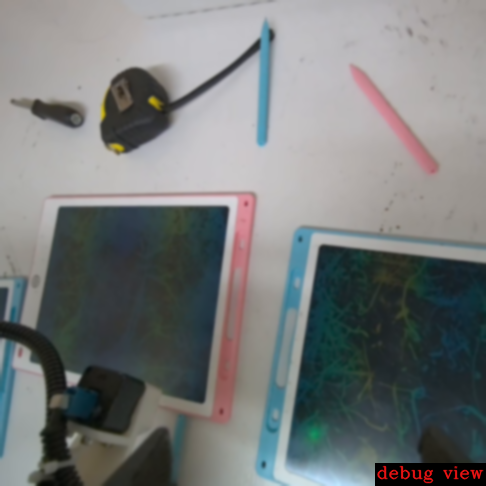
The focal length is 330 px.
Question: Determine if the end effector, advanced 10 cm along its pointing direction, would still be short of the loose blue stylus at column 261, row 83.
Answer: Yes

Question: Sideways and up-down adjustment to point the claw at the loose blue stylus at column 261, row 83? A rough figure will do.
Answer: Left by 3 cm, up by 9 cm

